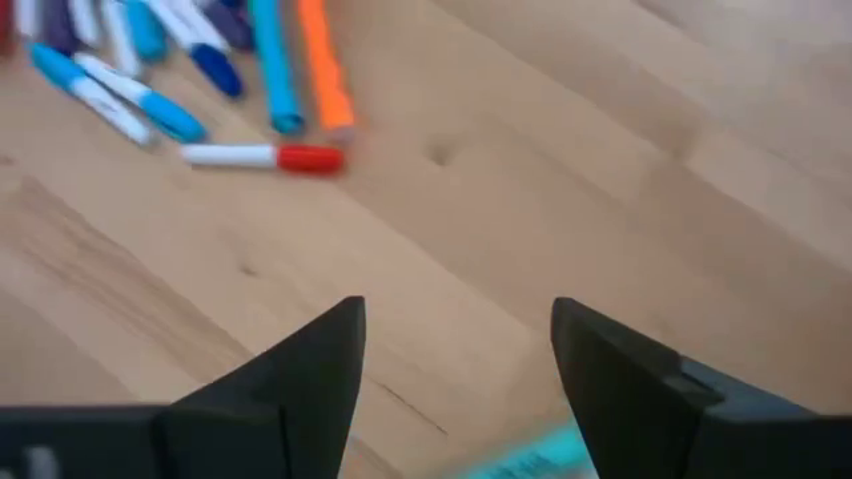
How much left-right adjustment before the fingers are lined up with the orange marker at (329, 92)? Tell me briefly.
=> Best guess: 0.065m left.
How much farther forward along the gripper's pointing direction is the orange marker at (329, 92) than the fingertips? Tell me briefly.
=> Approx. 0.166m.
